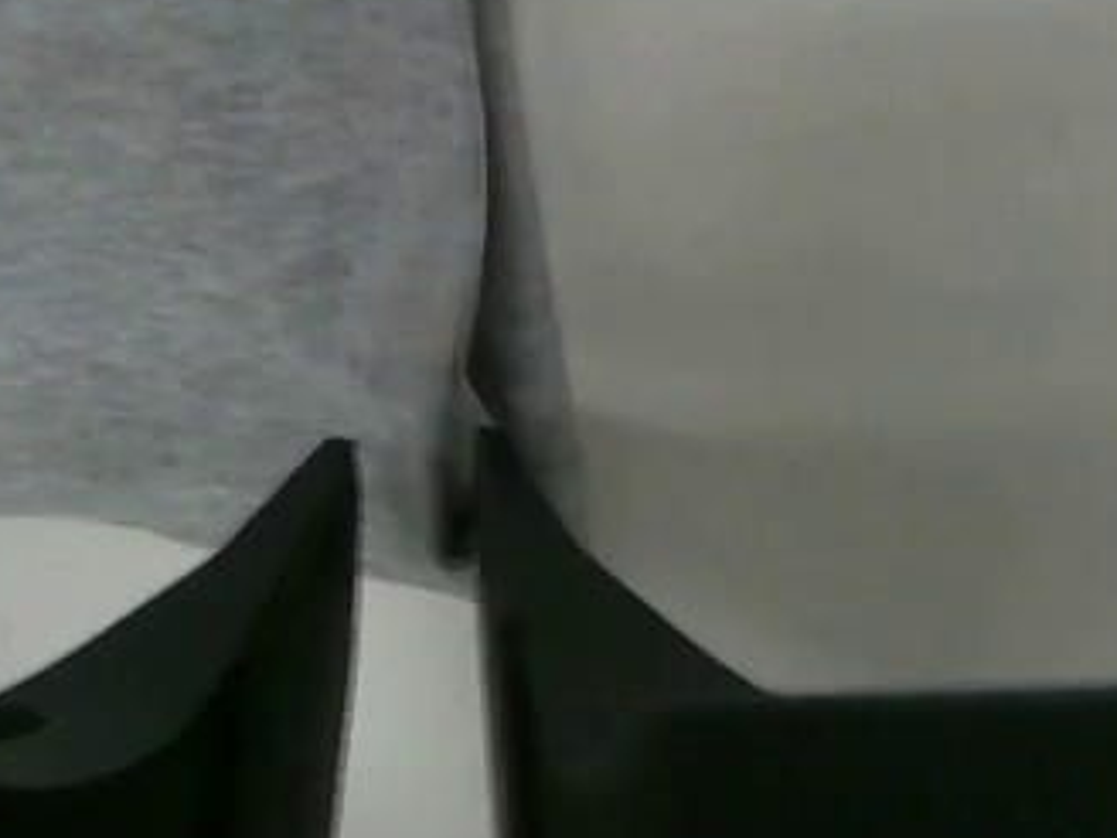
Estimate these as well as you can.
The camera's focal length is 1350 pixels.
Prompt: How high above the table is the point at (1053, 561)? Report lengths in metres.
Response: It's 0.000 m up.

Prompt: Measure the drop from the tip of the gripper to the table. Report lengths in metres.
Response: The tips are 0.020 m up.

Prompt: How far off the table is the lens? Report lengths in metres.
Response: The camera is at 0.128 m.

